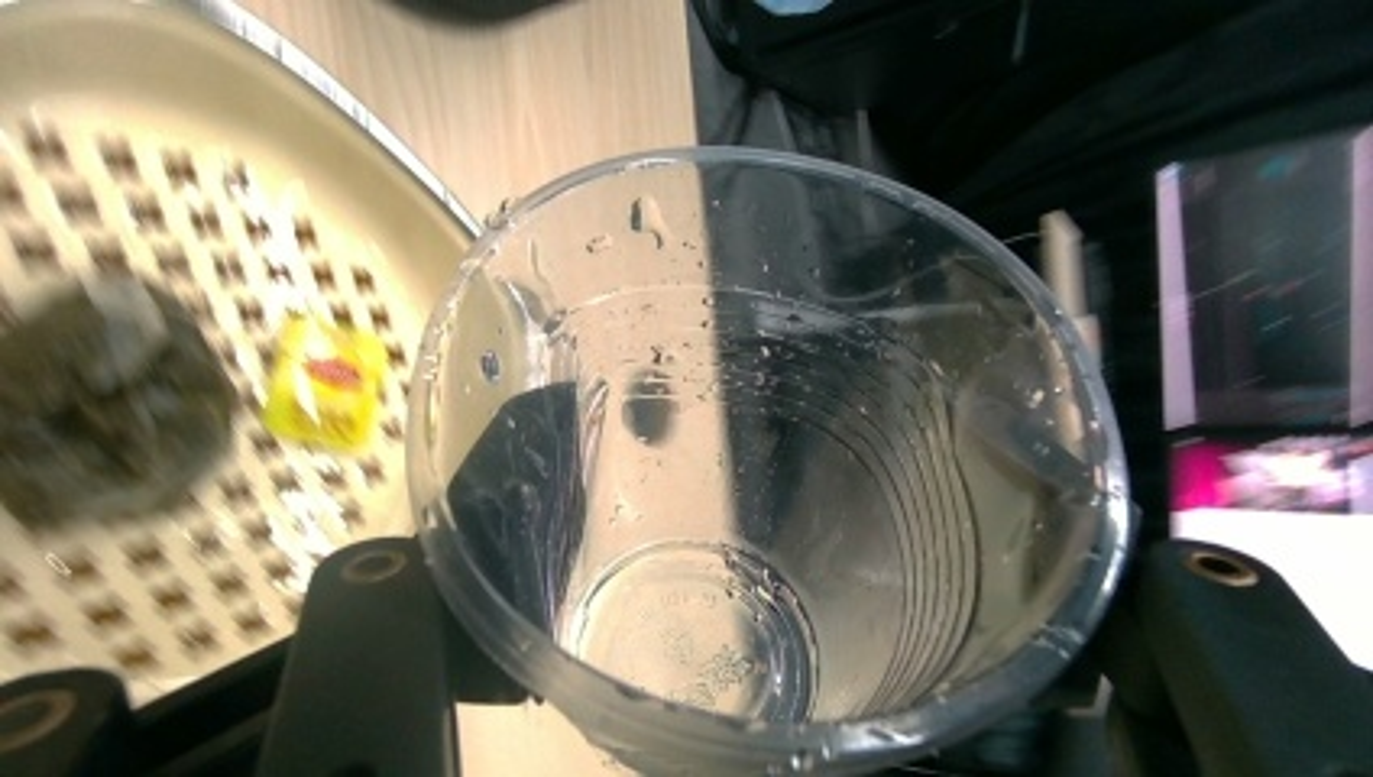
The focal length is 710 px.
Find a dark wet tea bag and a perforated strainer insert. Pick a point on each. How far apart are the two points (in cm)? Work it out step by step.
Dark wet tea bag: pixel (98, 396), depth: about 13.7 cm
Perforated strainer insert: pixel (98, 108), depth: about 14.1 cm
Gap in the image plane: about 5.8 cm
Depth gap = 14.1 - 13.7 = 0.4 cm
Total distance = sqrt(gap in the image plane^2 + depth gap^2) = sqrt(5.8^2 + 0.4^2) = 5.8 cm
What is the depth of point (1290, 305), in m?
1.410
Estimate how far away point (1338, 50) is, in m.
1.312
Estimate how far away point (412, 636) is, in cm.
6.1
